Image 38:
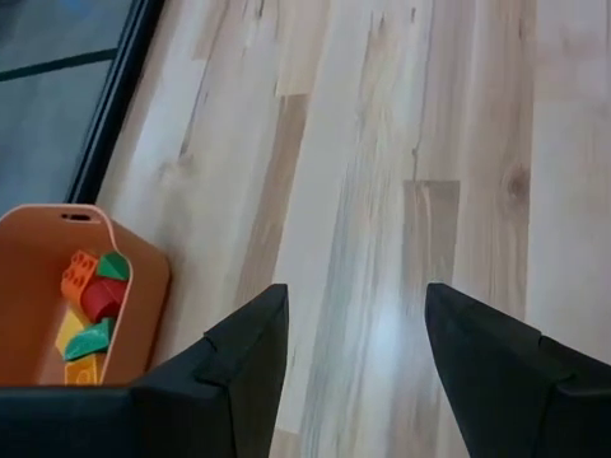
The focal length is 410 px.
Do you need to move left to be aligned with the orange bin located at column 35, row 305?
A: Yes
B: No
A
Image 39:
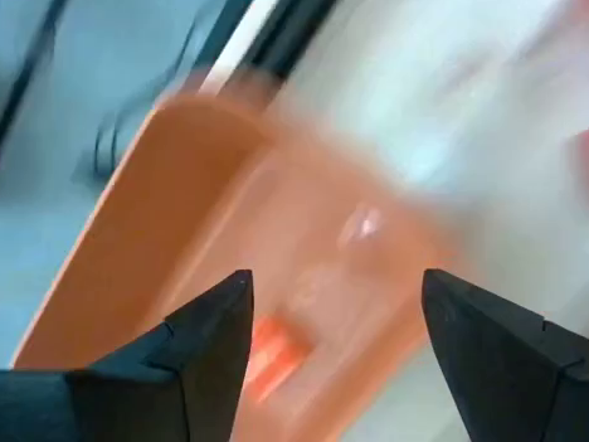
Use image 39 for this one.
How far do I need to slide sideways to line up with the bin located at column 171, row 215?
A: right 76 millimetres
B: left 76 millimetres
B
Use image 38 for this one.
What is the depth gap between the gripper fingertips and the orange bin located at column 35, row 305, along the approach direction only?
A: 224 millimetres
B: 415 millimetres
A
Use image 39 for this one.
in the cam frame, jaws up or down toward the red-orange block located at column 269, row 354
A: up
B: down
B
